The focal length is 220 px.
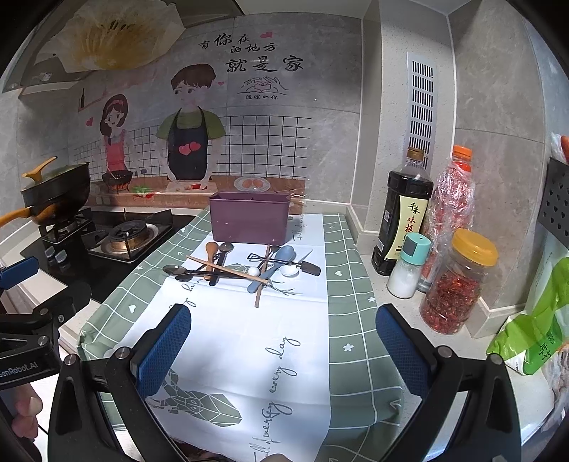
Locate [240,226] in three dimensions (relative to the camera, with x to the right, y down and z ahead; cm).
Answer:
(-10.0, -3.3, 49.8)

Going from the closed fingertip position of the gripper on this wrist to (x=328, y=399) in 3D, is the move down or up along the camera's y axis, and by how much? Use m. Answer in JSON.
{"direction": "down", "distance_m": 0.135}

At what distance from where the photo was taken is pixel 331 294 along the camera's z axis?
371 mm

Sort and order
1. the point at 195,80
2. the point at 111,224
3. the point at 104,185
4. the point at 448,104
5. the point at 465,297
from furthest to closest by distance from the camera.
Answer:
the point at 104,185 → the point at 111,224 → the point at 195,80 → the point at 448,104 → the point at 465,297

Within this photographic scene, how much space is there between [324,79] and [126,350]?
68.8cm

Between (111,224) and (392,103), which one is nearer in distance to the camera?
(392,103)

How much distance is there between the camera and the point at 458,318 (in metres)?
0.254

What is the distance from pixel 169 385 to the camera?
187 millimetres

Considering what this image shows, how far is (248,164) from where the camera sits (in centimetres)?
64.1

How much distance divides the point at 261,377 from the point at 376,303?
21.1 centimetres

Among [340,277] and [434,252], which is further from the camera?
[340,277]

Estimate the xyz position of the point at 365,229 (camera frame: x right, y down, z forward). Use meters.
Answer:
(0.191, -0.028, 0.491)

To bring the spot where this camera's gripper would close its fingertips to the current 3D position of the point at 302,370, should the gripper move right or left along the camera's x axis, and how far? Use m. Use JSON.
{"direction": "right", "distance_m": 0.021}

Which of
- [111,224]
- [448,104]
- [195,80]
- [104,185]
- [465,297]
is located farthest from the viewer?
[104,185]

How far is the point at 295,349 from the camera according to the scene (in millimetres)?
264

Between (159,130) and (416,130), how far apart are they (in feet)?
2.539

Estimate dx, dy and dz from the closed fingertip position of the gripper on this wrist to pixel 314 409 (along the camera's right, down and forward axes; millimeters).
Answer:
(31, 139, 49)

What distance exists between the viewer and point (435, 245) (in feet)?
1.043

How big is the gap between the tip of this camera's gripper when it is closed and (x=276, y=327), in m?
0.193

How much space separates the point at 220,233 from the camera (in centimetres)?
50.8

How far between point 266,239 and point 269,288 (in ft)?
0.508

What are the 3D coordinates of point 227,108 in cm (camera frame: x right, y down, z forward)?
(-17.0, -40.3, 56.1)

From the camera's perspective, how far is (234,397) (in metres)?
0.187

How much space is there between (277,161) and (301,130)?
0.119 meters

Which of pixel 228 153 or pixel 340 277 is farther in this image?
pixel 228 153

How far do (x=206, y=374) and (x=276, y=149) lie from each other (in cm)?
58.9

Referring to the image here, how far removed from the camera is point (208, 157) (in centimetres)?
64.1
